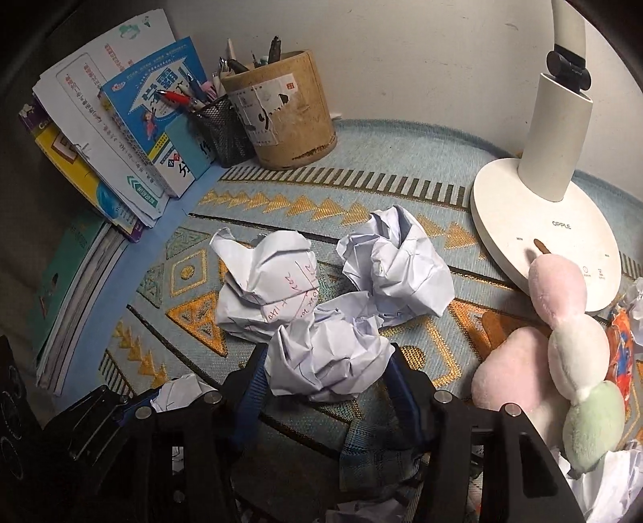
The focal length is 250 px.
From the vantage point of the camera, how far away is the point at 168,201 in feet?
1.00

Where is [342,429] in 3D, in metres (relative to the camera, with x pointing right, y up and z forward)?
(0.010, -0.079, 0.119)

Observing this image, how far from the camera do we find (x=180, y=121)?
23.8 cm

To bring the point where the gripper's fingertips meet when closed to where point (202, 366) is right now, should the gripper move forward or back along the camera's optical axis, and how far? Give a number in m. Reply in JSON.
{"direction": "forward", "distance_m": 0.028}

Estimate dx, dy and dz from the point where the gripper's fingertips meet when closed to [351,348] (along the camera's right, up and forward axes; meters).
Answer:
(0.010, 0.010, -0.029)

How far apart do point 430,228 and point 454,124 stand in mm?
145

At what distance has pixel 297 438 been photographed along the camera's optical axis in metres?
0.12

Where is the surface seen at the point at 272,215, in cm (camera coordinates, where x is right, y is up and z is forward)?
(-4.8, 6.3, 21.5)

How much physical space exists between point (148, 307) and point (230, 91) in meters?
0.23

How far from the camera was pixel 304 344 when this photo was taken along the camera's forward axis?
9.8 centimetres

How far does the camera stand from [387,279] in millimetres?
103

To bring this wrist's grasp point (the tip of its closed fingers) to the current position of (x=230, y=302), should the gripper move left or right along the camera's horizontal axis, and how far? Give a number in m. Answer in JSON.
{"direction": "left", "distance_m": 0.053}

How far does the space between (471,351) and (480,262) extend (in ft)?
0.21

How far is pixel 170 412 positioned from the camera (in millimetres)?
66

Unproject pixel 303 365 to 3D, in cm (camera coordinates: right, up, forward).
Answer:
(-0.9, -3.2, 9.7)

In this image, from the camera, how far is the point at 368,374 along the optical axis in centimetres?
10.1

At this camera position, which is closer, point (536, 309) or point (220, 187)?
point (536, 309)

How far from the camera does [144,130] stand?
19.9 centimetres

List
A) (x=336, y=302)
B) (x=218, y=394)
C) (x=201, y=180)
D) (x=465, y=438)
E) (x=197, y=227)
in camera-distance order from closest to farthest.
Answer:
1. (x=465, y=438)
2. (x=218, y=394)
3. (x=336, y=302)
4. (x=197, y=227)
5. (x=201, y=180)

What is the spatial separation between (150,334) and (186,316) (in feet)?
0.16

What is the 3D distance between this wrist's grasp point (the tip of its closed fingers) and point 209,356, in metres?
0.09

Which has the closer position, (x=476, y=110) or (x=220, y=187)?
(x=476, y=110)

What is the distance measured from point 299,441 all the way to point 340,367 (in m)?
0.06

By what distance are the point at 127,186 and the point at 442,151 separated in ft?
1.24

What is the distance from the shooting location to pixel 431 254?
0.352ft

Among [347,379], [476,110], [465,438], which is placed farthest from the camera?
[476,110]

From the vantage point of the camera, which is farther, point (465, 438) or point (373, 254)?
point (373, 254)
